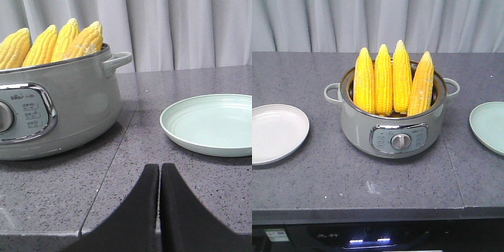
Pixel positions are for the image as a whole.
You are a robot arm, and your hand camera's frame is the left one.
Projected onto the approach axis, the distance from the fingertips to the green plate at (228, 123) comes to 0.285 m.
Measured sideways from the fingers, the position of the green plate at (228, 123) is 0.113 m right.
